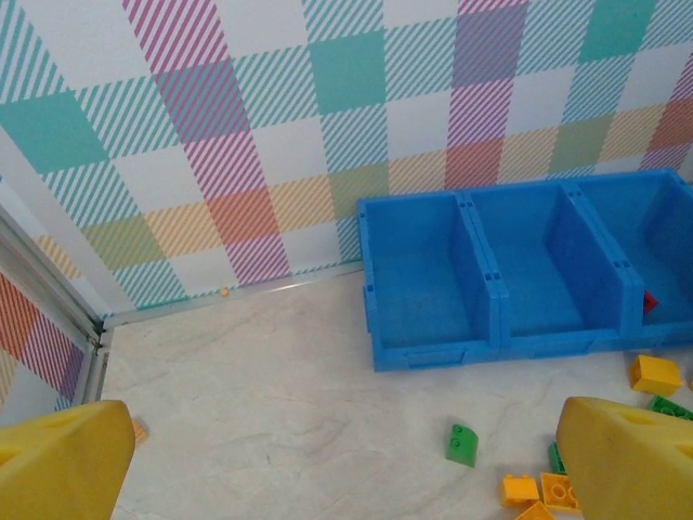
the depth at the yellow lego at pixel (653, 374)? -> about 19.3 inches
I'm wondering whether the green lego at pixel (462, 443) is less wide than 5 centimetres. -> yes
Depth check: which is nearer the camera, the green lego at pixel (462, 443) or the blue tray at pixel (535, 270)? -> the green lego
